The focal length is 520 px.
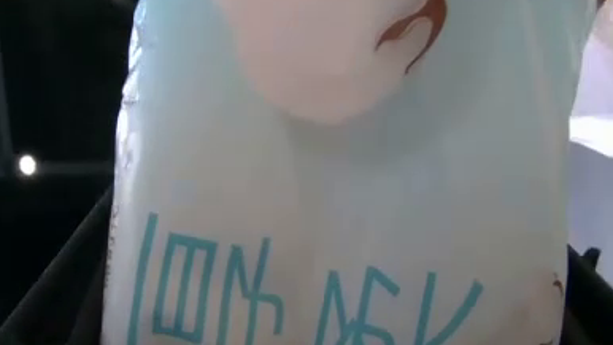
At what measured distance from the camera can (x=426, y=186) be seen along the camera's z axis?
0.267 feet

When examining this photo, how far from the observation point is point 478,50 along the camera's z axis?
0.271 feet

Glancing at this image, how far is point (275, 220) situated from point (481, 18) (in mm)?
44

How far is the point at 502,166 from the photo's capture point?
3.24 inches

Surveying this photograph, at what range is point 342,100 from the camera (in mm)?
82

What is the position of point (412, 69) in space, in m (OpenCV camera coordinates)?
(0.016, -0.016, 0.082)

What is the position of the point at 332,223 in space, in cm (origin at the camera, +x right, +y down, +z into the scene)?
(0.4, 0.8, 8.0)

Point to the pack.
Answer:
(337,244)

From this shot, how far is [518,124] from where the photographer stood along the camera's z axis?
0.270 feet

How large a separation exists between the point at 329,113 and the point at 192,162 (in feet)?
0.074

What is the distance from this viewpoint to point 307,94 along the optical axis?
3.24 inches

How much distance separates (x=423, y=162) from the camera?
0.082 meters

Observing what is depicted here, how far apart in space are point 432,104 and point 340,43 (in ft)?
0.056

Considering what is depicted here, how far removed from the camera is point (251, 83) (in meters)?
0.083

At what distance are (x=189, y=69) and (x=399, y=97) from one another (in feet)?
0.109
